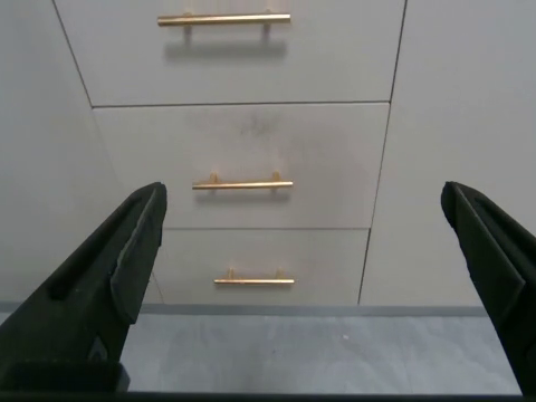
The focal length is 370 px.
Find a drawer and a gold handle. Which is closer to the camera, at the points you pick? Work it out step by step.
Drawer: at (319, 59), depth ~ 45.6 cm
Gold handle: at (212, 184), depth ~ 57.4 cm
Comparison: 45.6 < 57.4
Closer to the camera: drawer
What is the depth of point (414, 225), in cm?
64.1
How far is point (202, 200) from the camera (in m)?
0.61
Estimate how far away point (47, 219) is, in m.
0.66
